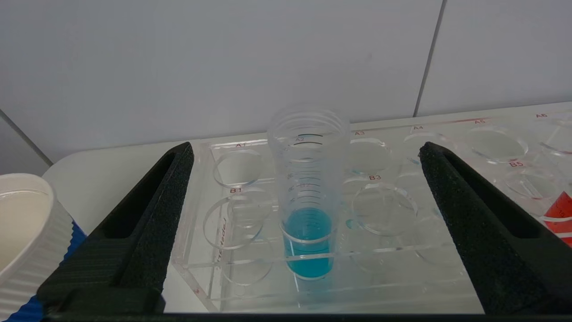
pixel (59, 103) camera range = 28 centimeters.
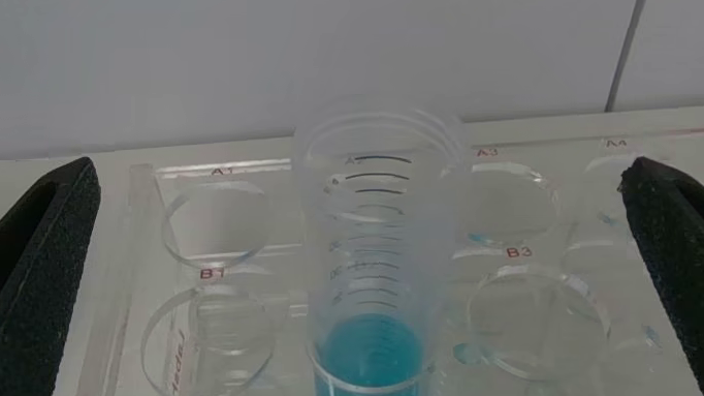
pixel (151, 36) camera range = 28 centimeters.
